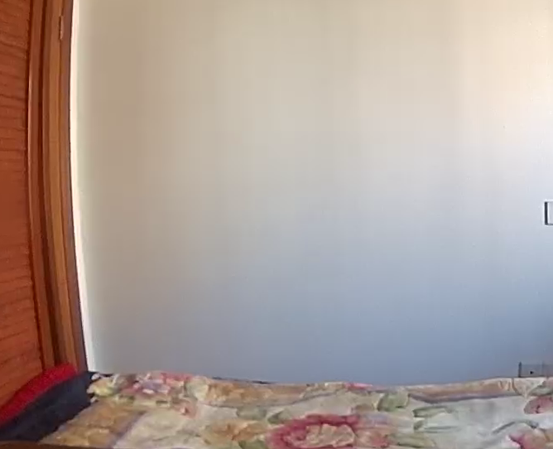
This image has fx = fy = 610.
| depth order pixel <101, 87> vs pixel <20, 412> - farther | pixel <101, 87> |
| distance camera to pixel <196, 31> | 2.43 m |
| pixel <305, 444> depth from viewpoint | 1.21 m |
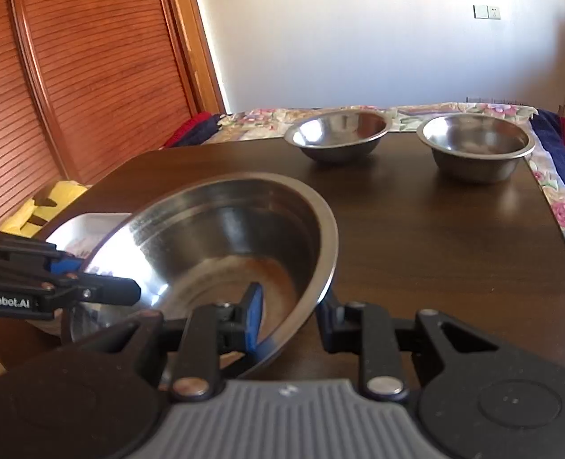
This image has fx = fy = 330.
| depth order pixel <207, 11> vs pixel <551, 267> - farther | pixel <207, 11> |
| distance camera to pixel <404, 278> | 0.22 m |
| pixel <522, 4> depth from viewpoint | 1.21 m |
